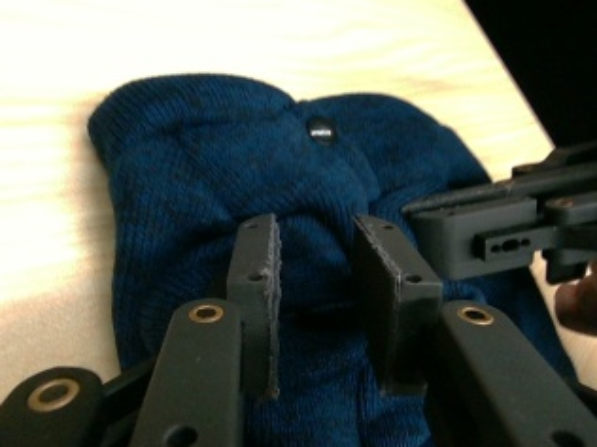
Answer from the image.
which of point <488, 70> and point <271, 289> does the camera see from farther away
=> point <488, 70>
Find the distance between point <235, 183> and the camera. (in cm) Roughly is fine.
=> 10
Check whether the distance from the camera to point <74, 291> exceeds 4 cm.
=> Yep.
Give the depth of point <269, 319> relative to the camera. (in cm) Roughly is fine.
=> 7
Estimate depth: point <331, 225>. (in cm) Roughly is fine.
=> 11
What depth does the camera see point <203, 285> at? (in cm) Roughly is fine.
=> 9
